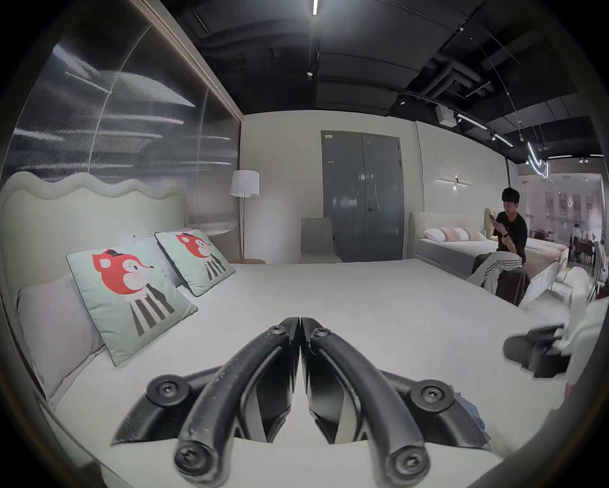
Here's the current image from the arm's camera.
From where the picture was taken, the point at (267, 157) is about 2.71 m away.
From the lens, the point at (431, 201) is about 2.80 m away.
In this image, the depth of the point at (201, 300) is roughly 0.72 m.
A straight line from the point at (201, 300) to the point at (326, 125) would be 3.10 m long.
